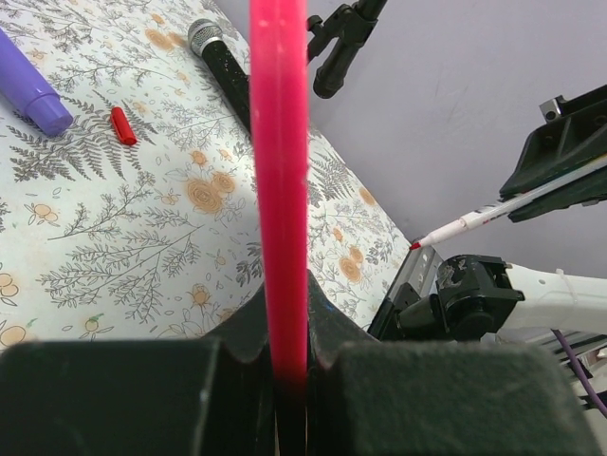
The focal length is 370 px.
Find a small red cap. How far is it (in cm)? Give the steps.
Position in the image: (124, 126)
Opposite edges: (112, 107), (131, 146)
Span in the image = √((131 − 112)² + (146 − 107)²) = 43 px
True span ≈ 4.4 cm
Depth = focal length × true span / span in the image = 370 × 4.4 / 43 = 37.9 cm
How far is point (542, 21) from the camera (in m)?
0.54
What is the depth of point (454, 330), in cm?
41.7
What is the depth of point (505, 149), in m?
0.62
